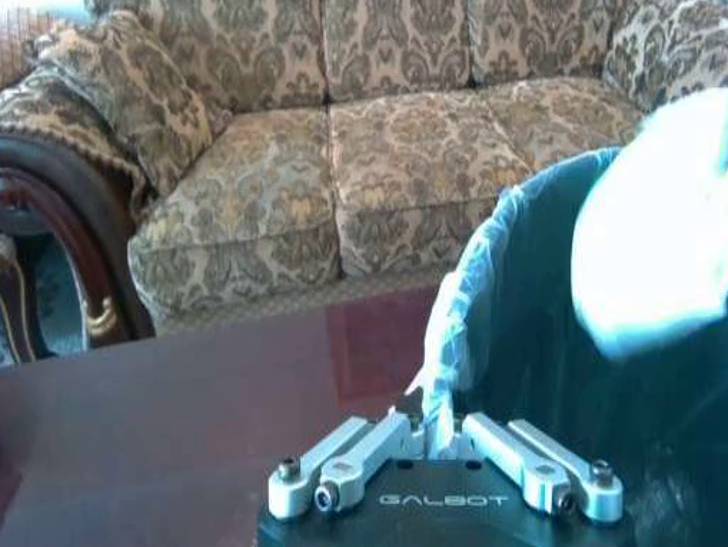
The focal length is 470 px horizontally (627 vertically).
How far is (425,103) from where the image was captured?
1.586 metres

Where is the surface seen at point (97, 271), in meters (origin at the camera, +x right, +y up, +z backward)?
(-0.691, 0.006, -1.278)

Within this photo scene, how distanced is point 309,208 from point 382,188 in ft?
0.656

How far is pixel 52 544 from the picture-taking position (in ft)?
2.102

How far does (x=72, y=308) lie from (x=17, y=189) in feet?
1.121

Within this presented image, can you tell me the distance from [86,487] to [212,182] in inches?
29.87

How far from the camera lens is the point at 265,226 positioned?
1241 millimetres

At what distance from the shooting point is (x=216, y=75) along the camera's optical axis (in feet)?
5.269

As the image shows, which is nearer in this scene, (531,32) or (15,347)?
(15,347)

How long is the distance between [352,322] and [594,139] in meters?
0.930

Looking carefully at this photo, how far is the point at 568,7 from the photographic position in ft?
5.315

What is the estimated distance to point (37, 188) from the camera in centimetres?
116.5

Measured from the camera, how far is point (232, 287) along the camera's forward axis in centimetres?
127.7

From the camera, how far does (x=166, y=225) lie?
125.2 cm

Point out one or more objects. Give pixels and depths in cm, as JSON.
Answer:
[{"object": "bag liner", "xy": [458, 318], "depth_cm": 23.3}]

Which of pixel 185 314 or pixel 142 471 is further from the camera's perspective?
pixel 185 314

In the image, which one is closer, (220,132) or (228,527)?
(228,527)

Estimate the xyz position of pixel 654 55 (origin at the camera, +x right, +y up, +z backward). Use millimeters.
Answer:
(991, 559, -1486)
